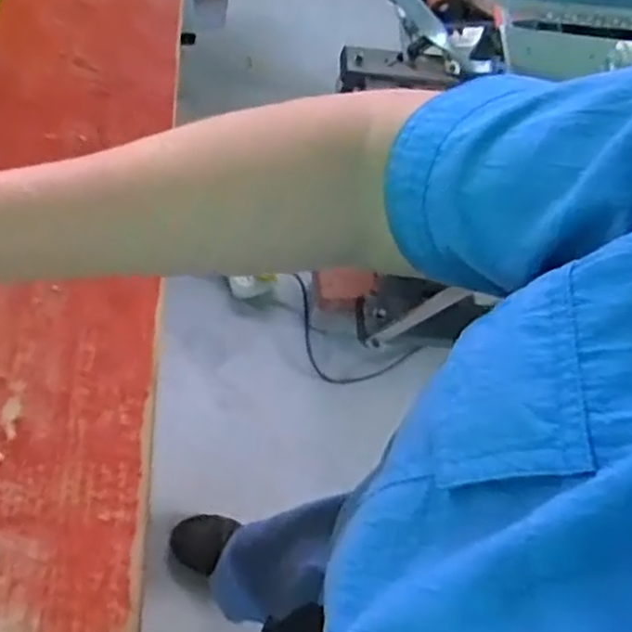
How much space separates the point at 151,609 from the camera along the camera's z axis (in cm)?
116.5

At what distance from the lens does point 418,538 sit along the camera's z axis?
11.20 inches

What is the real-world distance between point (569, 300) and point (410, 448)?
8.9cm

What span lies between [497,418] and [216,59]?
1.499 meters

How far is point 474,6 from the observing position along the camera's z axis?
1.135 m

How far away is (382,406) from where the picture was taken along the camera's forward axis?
1483 mm

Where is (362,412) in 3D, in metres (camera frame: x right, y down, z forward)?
(0.079, 0.190, 1.482)

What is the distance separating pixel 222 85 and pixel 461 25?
0.627 meters

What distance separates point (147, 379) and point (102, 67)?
26.9 cm

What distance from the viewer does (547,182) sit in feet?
0.912

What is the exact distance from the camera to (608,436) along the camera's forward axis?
0.230 m

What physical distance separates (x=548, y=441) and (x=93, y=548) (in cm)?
28.3

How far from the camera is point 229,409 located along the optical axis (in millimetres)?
1446

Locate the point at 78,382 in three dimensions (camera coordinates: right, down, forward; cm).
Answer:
(-15.8, 4.3, 43.9)

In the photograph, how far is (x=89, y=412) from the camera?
434 millimetres

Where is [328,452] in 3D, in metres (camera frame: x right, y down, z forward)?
(0.011, 0.276, 1.494)

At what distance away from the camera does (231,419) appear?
145.1 centimetres

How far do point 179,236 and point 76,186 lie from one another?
54 millimetres
